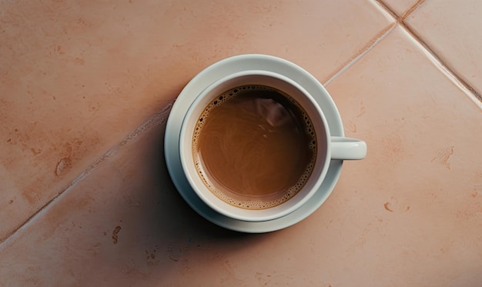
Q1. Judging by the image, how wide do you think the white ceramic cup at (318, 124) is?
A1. 3.5 in wide.

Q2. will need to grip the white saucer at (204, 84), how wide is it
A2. 4.5 in wide.

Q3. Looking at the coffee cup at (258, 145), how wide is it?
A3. I'd put it at 3.8 in.

